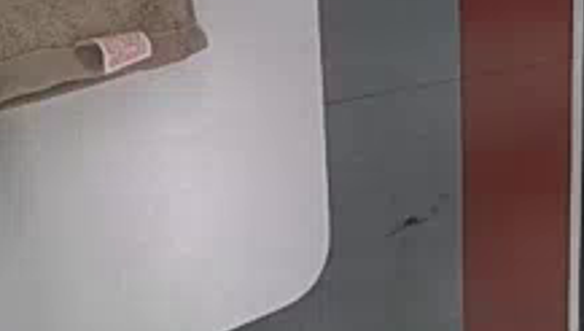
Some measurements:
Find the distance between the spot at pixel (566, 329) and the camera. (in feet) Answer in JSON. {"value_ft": 9.4}
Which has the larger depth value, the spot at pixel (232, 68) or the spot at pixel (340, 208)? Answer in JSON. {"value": "spot at pixel (340, 208)"}
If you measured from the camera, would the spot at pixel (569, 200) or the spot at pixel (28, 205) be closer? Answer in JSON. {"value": "spot at pixel (28, 205)"}
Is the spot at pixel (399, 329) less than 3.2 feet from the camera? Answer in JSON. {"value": false}
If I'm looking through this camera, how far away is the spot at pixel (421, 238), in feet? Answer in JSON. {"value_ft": 6.5}
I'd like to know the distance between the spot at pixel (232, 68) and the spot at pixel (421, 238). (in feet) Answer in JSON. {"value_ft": 5.7}
